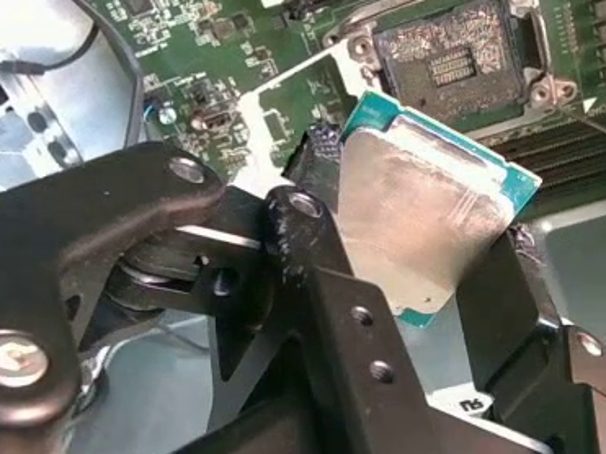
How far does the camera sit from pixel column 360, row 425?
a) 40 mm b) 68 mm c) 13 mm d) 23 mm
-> b
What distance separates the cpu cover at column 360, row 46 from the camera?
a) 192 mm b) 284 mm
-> b
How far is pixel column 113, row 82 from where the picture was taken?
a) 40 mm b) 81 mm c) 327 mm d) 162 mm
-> c
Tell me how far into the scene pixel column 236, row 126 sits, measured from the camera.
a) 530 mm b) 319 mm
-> b
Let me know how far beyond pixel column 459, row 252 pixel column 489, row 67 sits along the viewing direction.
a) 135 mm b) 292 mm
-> a
